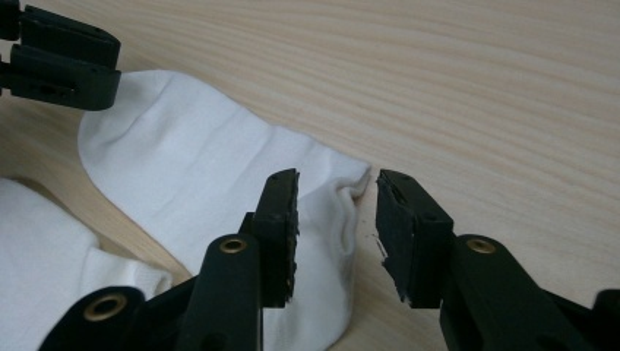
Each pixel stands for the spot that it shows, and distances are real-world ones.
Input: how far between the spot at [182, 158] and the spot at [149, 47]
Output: 10.3cm
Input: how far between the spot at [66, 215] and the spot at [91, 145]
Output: 4.5cm
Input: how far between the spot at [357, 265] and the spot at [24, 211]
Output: 17.2cm
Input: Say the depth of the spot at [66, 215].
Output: 16.1cm
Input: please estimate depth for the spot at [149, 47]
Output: 22.0cm
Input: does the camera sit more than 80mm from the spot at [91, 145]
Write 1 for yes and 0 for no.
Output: 1
